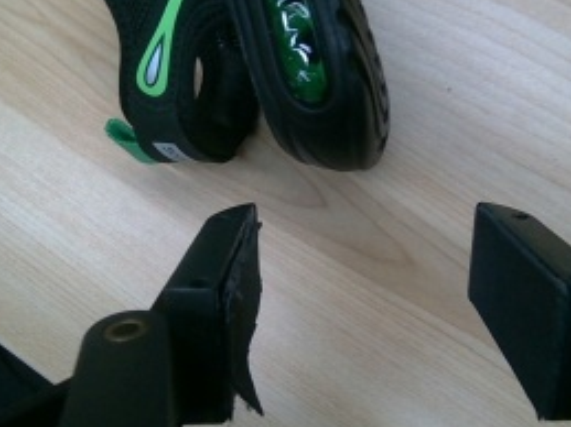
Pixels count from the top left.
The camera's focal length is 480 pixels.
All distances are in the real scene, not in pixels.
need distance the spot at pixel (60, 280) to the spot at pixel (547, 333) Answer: ~0.187 metres
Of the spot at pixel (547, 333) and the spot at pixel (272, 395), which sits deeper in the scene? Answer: The spot at pixel (272, 395)
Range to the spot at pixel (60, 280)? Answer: ~0.204 metres
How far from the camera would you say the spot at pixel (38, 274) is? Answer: ~0.206 metres
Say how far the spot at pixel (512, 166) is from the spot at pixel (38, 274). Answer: ~0.195 metres
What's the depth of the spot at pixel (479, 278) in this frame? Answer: ~0.103 metres
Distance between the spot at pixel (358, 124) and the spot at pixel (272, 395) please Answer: ~0.114 metres
